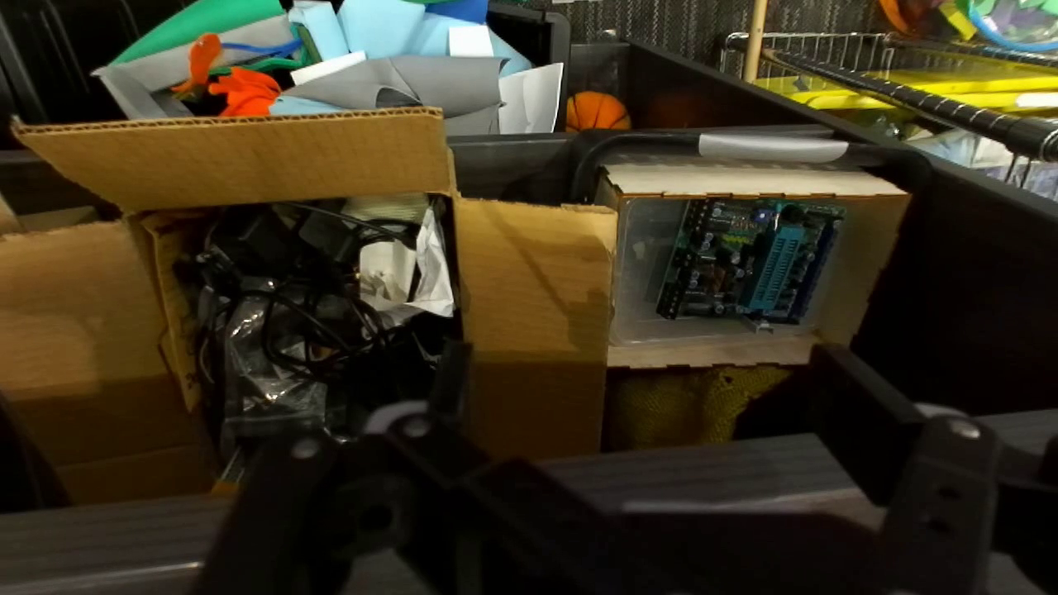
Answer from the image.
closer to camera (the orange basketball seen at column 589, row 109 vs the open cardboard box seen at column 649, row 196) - The open cardboard box.
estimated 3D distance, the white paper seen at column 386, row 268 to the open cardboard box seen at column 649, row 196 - 7.4 in.
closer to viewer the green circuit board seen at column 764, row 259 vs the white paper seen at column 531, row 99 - The green circuit board.
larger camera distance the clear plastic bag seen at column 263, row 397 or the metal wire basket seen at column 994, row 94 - The metal wire basket.
